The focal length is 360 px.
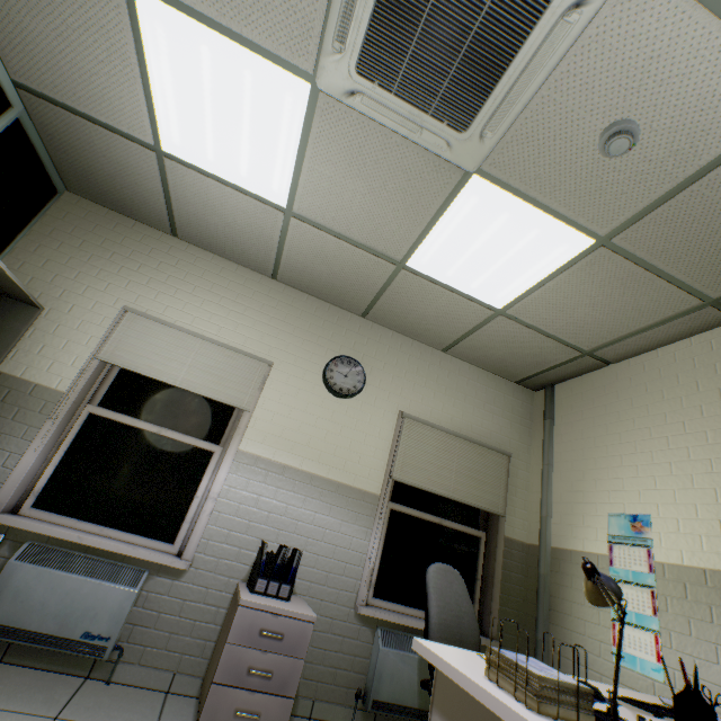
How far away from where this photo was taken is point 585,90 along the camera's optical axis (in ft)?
5.56

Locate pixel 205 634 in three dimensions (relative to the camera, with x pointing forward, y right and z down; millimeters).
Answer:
(2566, -1103, 1953)

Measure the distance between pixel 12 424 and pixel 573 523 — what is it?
4.60m

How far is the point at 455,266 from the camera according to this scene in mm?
2891

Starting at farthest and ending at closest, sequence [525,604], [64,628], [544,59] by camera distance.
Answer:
[525,604], [64,628], [544,59]

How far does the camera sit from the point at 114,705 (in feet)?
6.87

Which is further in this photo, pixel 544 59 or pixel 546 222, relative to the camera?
pixel 546 222

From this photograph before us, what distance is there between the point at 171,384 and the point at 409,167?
2.46 m

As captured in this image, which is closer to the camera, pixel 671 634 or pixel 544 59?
pixel 544 59

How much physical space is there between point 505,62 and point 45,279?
3633 millimetres

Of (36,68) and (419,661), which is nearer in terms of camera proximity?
(36,68)

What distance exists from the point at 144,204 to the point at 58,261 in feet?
2.87

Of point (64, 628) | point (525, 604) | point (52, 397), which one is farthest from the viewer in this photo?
point (525, 604)

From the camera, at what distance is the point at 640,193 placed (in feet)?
6.67

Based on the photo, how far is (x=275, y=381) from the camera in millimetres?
3367

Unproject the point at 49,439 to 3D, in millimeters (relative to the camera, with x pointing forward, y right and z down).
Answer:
(2645, -2285, 583)

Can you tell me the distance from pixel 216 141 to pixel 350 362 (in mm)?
2110

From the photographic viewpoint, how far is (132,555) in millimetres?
2502

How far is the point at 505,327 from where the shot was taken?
3.41m

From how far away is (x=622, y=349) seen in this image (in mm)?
3260

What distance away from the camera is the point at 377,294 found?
3.50 metres

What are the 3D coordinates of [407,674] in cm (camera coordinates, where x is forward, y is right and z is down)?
(278, 36, 242)

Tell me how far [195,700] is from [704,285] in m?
4.41
